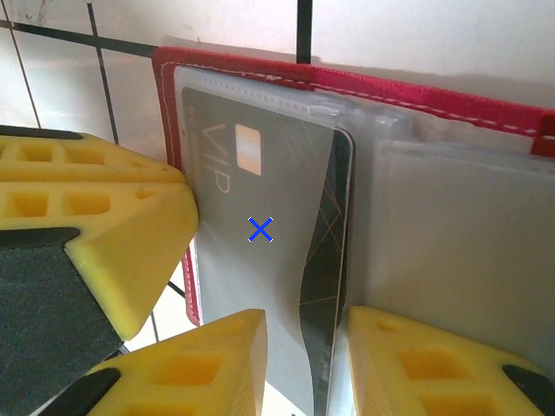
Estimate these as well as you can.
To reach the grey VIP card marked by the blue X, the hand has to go left.
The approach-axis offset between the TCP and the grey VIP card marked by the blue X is 0.7 inches.
